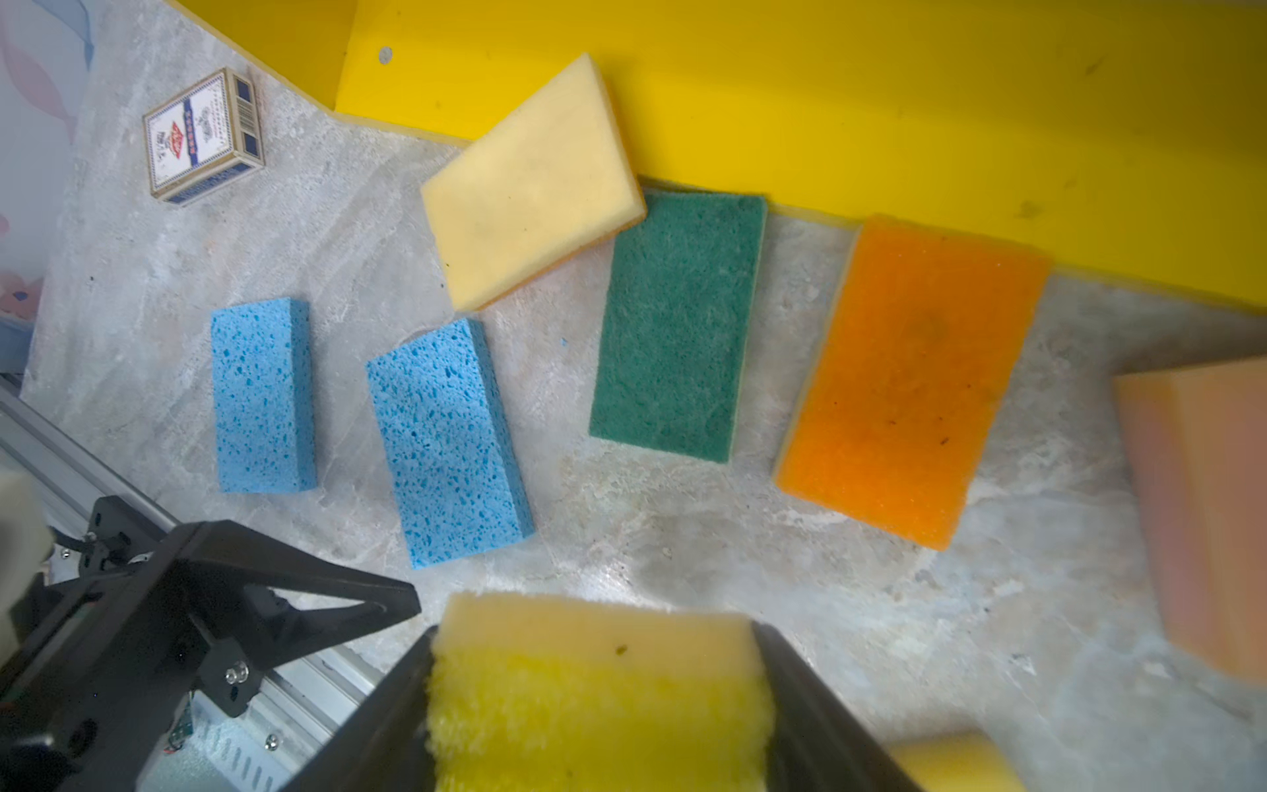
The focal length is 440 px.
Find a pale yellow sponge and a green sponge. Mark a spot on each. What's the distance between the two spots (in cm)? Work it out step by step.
Pale yellow sponge: pixel (578, 694), depth ≈ 7.5 cm
Green sponge: pixel (683, 265), depth ≈ 21.0 cm
Offset in the image plane ≈ 11.4 cm
Depth offset = 21.0 - 7.5 = 13.5 cm
Straight-line distance = √(offset in the image plane² + depth offset²) = √(11.4² + 13.5²) = 17.7 cm
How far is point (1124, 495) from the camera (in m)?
0.178
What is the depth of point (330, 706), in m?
0.296
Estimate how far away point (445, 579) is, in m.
0.271
